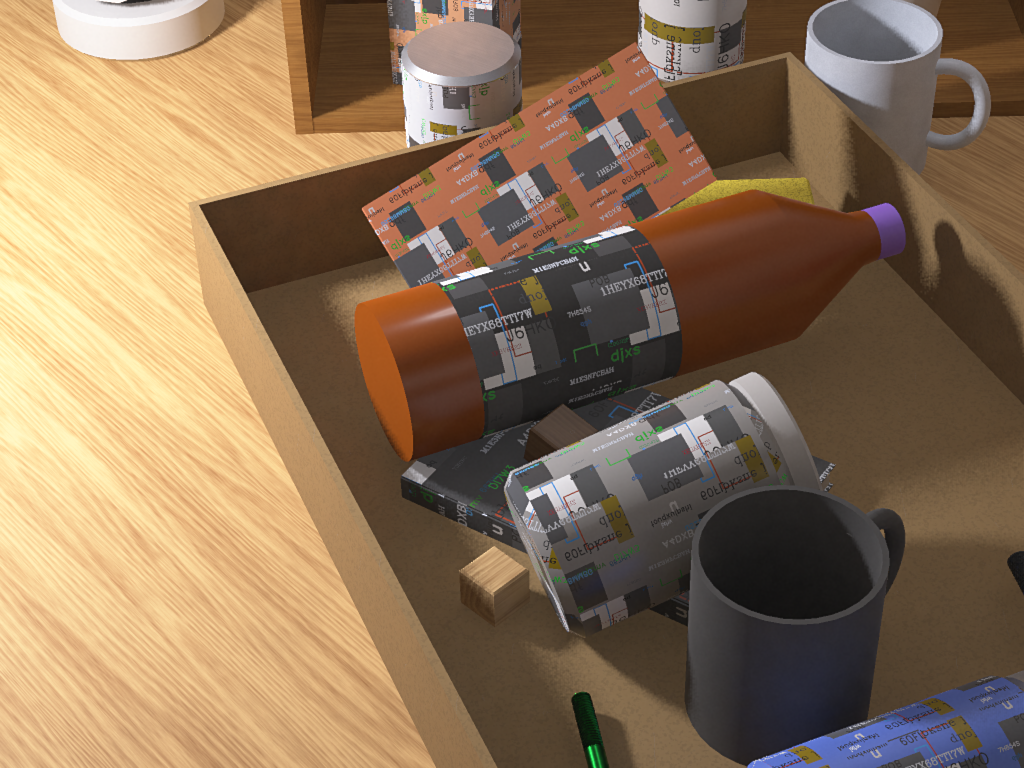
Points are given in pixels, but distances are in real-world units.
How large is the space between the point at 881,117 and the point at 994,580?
356mm

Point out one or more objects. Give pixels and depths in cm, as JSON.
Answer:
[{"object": "box", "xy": [546, 176], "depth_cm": 112.9}, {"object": "bottle", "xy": [607, 314], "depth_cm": 104.1}]

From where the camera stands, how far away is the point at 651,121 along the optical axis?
1131 mm

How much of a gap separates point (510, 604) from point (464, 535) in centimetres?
6.5

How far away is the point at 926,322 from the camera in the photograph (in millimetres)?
1174

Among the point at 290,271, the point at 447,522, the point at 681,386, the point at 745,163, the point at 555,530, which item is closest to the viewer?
the point at 555,530

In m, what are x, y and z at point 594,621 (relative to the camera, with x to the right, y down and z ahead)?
(0.039, 0.114, 0.948)

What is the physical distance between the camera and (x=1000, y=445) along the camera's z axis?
1.09 meters

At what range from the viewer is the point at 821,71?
49.09 inches

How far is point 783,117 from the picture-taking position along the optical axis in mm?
1297

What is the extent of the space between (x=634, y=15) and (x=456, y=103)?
0.934ft

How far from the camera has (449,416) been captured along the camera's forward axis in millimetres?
1025

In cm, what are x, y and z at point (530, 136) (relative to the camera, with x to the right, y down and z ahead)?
(1.1, -14.1, 112.8)

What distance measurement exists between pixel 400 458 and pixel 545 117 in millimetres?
212

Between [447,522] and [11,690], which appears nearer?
[11,690]

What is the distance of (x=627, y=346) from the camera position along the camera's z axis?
1048 mm

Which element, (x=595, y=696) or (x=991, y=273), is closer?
(x=595, y=696)

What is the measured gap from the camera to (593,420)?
1.09 m
